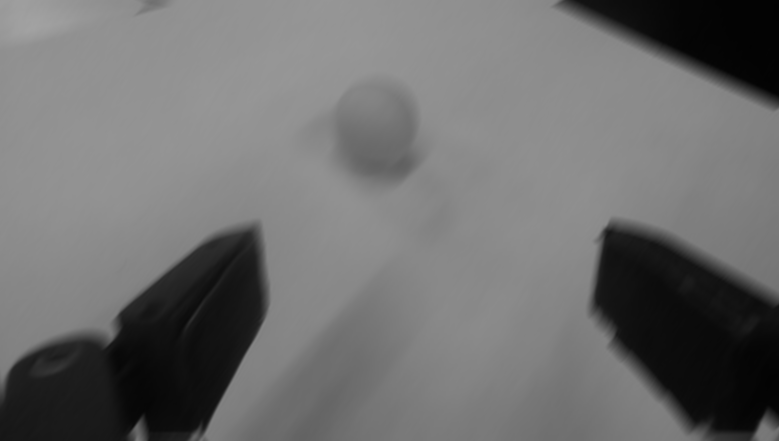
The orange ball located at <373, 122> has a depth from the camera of 6.8in.
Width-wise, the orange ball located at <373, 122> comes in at 1.5in.
